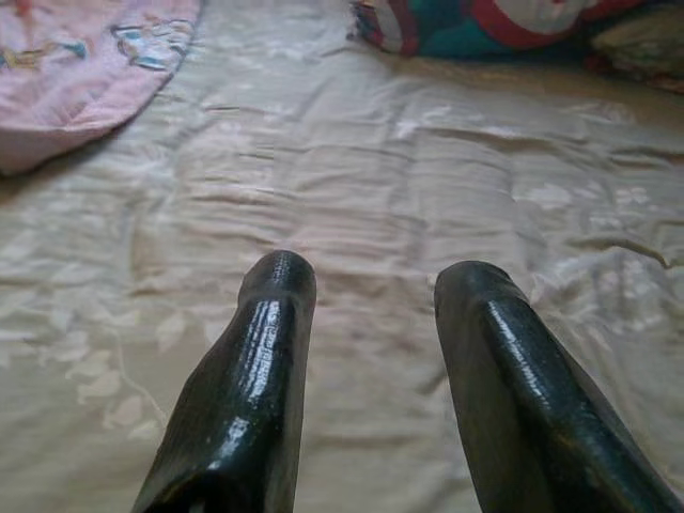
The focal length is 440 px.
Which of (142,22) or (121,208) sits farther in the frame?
(142,22)

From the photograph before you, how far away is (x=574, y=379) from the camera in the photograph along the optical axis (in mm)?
62

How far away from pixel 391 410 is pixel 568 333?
184mm

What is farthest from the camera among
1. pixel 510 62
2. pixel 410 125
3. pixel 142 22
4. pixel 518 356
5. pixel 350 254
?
pixel 510 62

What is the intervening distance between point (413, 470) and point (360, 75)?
25.25 inches

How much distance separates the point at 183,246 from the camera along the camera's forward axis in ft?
1.324

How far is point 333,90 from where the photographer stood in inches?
26.94

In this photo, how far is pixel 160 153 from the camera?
50.6cm

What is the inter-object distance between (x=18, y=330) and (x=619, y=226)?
625 millimetres

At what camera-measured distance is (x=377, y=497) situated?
268 mm

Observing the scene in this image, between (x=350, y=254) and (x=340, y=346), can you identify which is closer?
(x=340, y=346)

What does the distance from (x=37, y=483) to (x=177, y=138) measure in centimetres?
39.9

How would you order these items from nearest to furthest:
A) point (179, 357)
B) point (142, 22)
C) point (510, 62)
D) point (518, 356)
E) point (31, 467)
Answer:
point (518, 356) → point (31, 467) → point (179, 357) → point (142, 22) → point (510, 62)

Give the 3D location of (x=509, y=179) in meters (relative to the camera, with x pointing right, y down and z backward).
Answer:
(0.221, -0.105, -0.574)

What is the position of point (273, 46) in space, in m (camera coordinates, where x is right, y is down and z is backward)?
(-0.130, -0.385, -0.782)

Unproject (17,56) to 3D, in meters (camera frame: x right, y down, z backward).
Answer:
(-0.442, -0.273, -0.580)

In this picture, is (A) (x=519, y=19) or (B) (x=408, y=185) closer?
(B) (x=408, y=185)

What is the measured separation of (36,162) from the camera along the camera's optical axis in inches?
17.48

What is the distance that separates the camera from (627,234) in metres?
0.514

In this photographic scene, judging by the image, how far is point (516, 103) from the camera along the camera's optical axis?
73.0 centimetres

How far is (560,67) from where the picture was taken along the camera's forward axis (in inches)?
33.61

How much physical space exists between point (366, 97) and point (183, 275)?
1.443 ft

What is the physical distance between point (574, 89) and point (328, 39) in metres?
0.477
